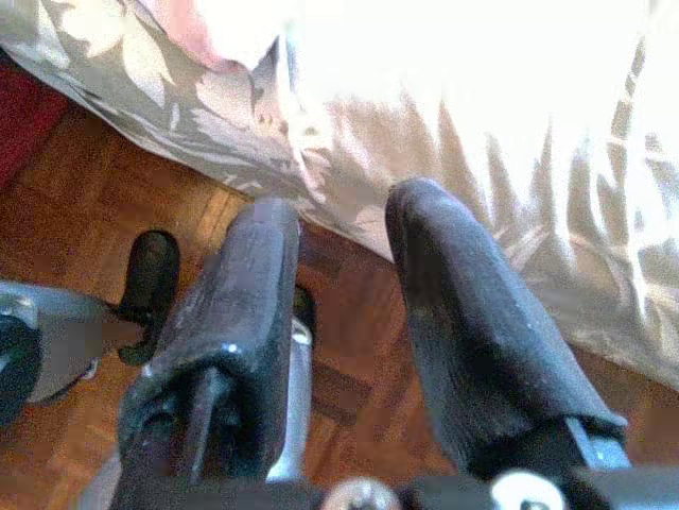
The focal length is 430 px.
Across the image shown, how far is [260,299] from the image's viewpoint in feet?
0.202

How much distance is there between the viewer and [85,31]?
0.244 metres

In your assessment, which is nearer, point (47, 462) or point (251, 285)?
point (251, 285)

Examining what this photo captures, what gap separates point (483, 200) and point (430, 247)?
20.7cm

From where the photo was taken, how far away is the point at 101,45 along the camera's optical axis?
0.247m

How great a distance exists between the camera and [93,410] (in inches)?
26.72

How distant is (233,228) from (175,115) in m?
0.240

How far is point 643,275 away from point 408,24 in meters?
0.224

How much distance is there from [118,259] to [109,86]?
0.460m

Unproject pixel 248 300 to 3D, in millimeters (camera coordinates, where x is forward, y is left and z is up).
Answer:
(61, 13, -7)

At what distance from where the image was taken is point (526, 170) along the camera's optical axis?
0.826ft

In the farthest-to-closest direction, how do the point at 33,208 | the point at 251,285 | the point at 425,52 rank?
the point at 33,208 > the point at 425,52 > the point at 251,285

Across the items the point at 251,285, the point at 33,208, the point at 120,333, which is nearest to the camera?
the point at 251,285

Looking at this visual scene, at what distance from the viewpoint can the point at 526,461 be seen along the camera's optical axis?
61 millimetres

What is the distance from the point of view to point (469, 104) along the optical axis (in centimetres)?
23.8

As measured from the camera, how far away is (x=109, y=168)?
0.659m

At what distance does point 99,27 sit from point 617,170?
1.038 feet

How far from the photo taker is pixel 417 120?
242 millimetres

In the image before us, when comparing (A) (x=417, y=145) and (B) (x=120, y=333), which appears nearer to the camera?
(A) (x=417, y=145)

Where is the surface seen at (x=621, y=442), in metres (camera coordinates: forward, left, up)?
(0.062, -0.042, -0.029)

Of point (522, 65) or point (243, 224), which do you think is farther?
point (522, 65)

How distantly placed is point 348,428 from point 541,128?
23.95 inches

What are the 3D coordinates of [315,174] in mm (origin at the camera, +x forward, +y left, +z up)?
(283, 15, 51)
